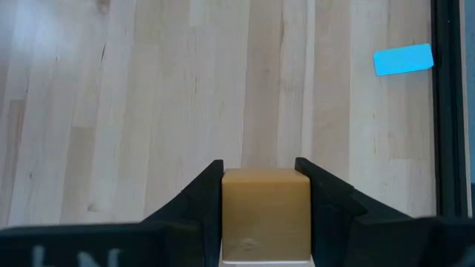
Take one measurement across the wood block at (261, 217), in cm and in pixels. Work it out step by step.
True size ~ 3.1 cm
Opposite edges: (222, 217), (310, 217)
Apparent size = 310 - 222 = 88 px
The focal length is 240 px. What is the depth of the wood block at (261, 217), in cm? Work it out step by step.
Depth = focal length * true size / apparent size = 240 * 3.1 / 88 = 8.5 cm
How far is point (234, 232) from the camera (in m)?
0.082
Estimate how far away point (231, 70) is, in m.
0.354
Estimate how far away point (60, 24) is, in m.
0.417
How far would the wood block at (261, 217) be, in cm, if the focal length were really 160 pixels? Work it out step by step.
Depth = focal length * true size / apparent size = 160 * 3.1 / 88 = 5.6 cm
